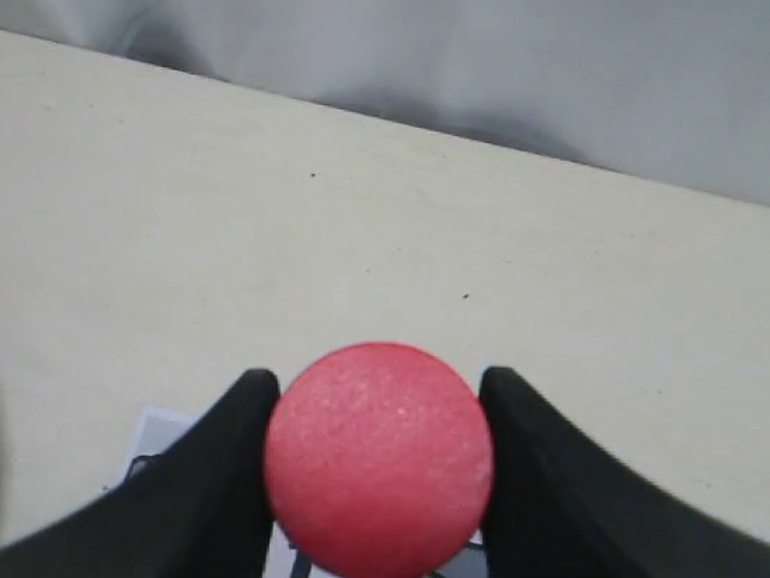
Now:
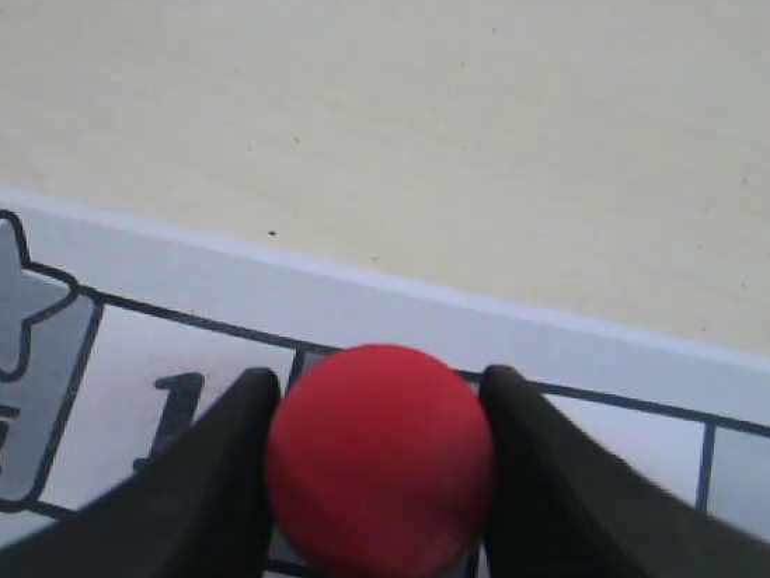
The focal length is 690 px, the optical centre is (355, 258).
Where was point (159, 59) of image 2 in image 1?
[294, 341]
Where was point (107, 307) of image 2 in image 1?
hidden
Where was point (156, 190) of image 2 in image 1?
hidden
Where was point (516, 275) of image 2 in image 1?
hidden
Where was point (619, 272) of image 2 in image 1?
hidden
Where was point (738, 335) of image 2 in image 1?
hidden
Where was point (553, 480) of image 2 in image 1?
on the gripper
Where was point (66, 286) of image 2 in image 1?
hidden
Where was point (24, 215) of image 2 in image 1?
hidden
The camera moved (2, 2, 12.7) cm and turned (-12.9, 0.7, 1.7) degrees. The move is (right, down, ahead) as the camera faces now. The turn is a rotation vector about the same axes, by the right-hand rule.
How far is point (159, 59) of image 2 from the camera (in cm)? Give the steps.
Match in image 1: (294, 341)
Lens distortion: small
Without the rotation = (294, 341) rotated by (12.9, -0.7, -1.7) degrees = (286, 187)
Shift in y = 187 - 59 = 128 px
Pixels from centre = 187 - 258 = -71 px
Depth = (focal length * move down - pixels from centre * move ahead) / shift = (690 * 2 - (-71) * 12.7) / 128 = (1380 - (-901.7)) / 128 = 2281.7 / 128 = 17.8 cm
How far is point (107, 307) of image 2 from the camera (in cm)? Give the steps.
Match in image 1: hidden, so can't triangulate
Depth ≈ 16.1 cm
